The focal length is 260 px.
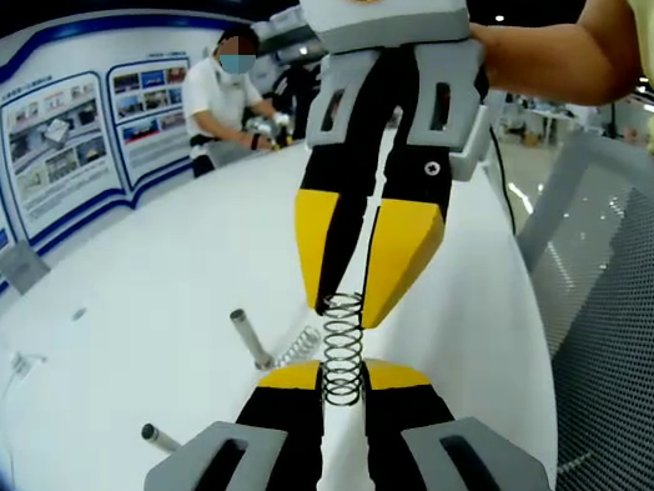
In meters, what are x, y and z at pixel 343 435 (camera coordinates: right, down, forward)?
(0.009, 0.121, 0.136)

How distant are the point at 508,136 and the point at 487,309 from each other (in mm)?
5091

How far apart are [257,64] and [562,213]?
3.027m

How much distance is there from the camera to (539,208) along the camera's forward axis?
240 millimetres

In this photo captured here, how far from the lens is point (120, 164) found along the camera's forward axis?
157.8 cm

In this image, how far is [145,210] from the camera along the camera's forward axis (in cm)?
82.3

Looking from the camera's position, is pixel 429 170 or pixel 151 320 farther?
pixel 151 320

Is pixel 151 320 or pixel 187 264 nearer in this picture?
pixel 151 320

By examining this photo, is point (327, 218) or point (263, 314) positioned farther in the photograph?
point (263, 314)

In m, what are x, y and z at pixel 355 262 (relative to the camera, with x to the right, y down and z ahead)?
(0.032, 0.020, 0.305)

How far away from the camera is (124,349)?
0.222 m

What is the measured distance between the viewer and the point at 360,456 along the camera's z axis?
0.121m

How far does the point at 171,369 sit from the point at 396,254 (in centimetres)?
23.4

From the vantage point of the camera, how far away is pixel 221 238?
0.442 m

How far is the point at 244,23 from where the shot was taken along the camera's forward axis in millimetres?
2366

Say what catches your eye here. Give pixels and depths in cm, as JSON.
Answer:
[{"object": "white shirt", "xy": [220, 105], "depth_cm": 111.4}]

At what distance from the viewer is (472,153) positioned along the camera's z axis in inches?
3.21

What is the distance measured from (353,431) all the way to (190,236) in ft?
1.532
